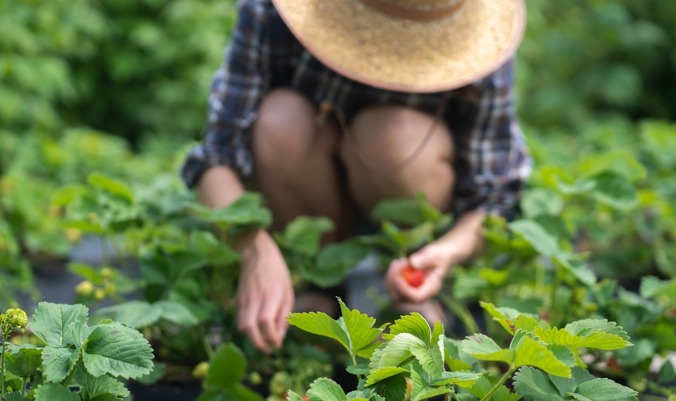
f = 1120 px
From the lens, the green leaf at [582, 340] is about 907 mm away.
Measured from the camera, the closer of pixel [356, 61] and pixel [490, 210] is pixel [356, 61].
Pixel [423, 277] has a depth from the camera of 1208 mm.
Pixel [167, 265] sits 1182 mm from the camera.
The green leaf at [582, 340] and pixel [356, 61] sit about 377 mm from each other.
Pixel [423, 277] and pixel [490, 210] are 163 mm apart.
